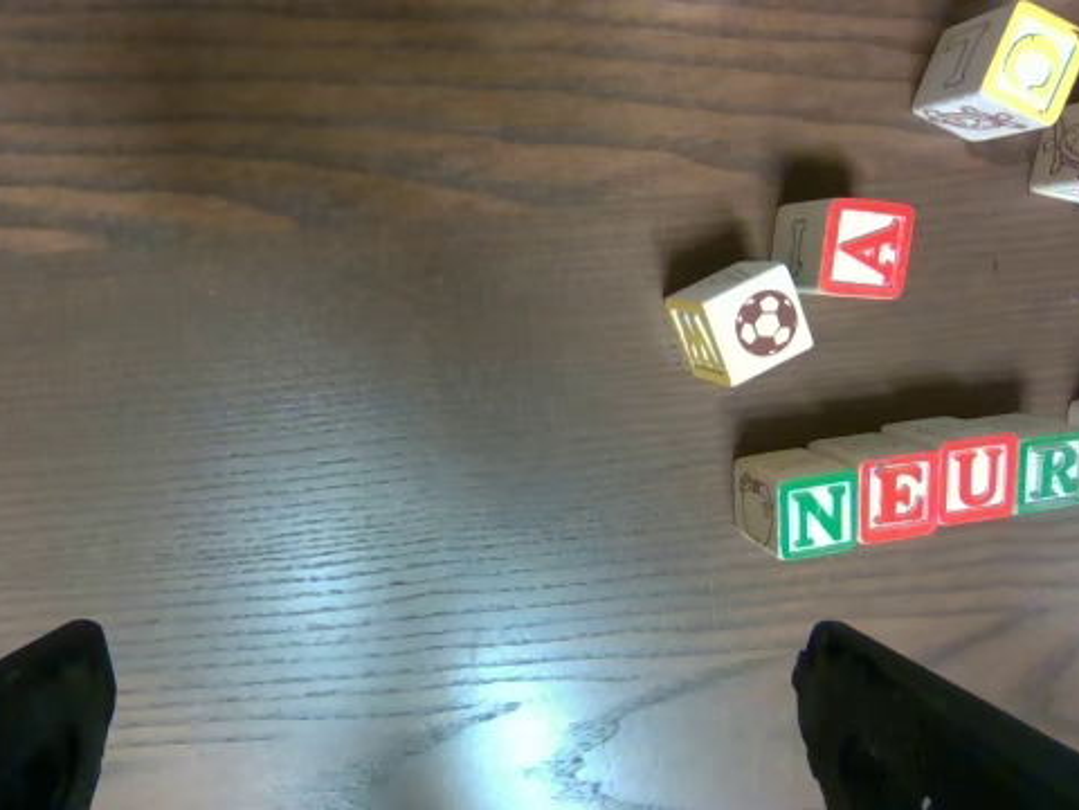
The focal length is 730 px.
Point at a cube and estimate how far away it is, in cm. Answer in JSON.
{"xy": [1005, 66], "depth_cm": 22.7}
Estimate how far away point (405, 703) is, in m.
0.273
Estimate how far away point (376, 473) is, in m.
0.255
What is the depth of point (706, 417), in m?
0.268
